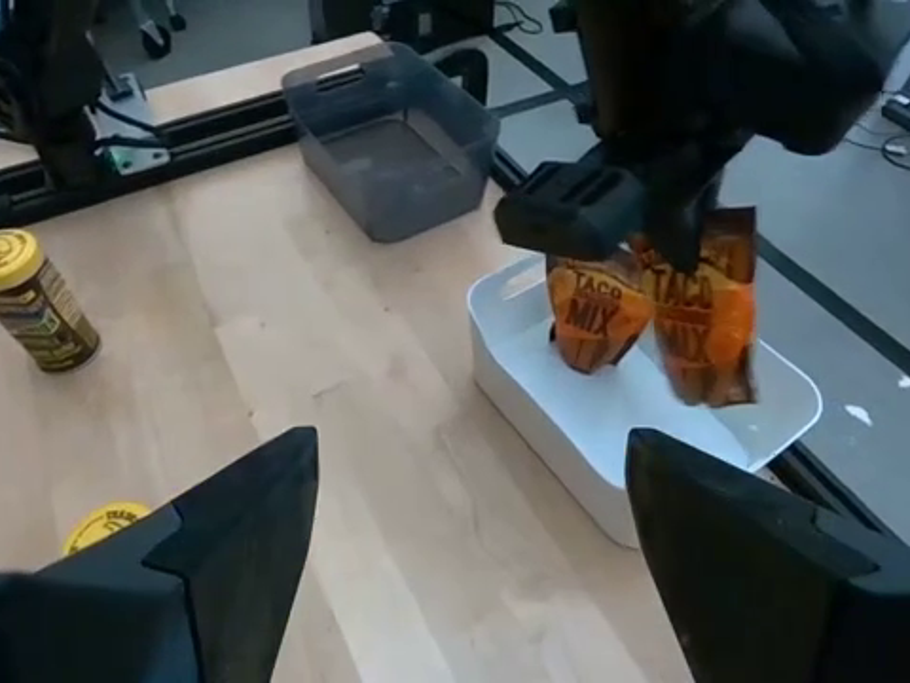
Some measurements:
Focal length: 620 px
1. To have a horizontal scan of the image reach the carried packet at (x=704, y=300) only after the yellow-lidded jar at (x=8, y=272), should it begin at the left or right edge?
left
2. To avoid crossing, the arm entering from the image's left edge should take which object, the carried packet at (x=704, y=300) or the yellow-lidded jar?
the yellow-lidded jar
